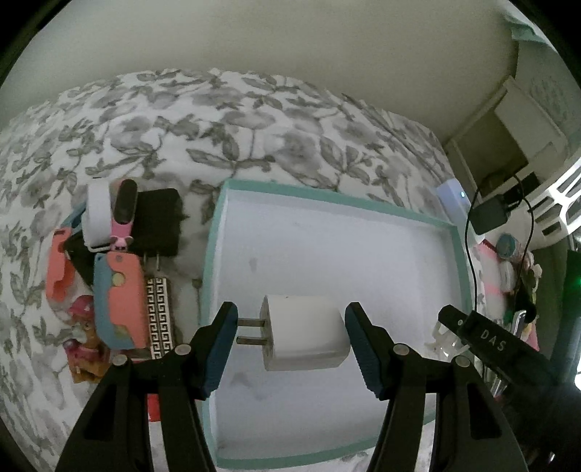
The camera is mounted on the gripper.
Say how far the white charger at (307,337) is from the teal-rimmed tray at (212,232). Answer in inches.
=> 3.9 inches
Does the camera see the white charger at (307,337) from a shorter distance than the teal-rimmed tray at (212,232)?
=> yes
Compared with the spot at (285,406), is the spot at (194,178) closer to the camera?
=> no
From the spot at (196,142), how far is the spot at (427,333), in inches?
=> 13.2 inches
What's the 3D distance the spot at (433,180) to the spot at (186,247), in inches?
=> 14.7 inches
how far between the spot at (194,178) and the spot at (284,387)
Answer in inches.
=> 8.1 inches
